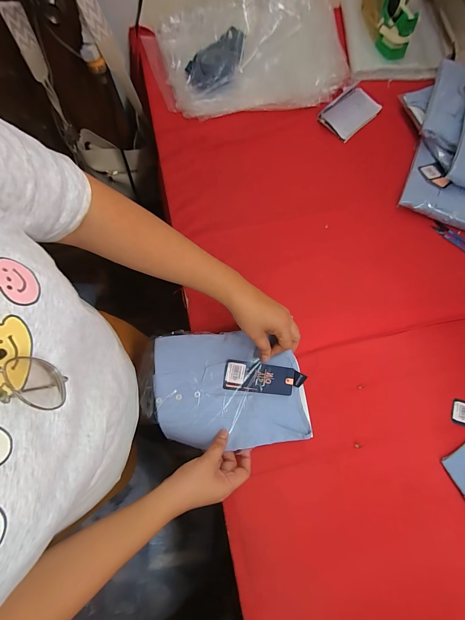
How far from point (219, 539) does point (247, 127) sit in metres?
1.226

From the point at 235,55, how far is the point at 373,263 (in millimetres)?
608

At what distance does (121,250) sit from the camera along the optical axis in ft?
1.250

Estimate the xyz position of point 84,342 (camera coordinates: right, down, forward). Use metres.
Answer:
(-0.145, 0.036, 0.297)

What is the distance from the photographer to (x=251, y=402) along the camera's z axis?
0.482 metres

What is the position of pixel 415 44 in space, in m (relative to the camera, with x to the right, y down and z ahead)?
(0.489, -0.693, 0.775)

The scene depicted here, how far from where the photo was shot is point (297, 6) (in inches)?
29.79

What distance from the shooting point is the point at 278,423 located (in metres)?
0.471

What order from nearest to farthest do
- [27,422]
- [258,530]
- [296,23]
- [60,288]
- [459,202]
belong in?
[27,422], [60,288], [258,530], [459,202], [296,23]

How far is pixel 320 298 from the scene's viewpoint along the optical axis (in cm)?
58.8

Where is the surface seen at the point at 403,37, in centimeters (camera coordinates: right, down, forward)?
(40.5, -62.9, 69.0)

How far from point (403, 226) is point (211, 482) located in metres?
0.630

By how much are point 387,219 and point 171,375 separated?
0.553 meters

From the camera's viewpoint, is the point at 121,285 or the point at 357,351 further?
the point at 121,285

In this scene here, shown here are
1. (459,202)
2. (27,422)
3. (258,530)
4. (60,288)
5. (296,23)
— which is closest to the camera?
(27,422)

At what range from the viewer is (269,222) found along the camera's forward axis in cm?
63.1

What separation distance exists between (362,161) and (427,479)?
0.672 m

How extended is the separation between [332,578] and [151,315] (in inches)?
31.16

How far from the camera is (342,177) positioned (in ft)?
2.141

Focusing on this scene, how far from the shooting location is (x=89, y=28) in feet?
2.135

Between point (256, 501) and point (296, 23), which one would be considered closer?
point (256, 501)

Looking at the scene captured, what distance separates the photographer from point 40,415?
9.28 inches

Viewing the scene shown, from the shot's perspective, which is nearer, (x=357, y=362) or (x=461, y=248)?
(x=357, y=362)
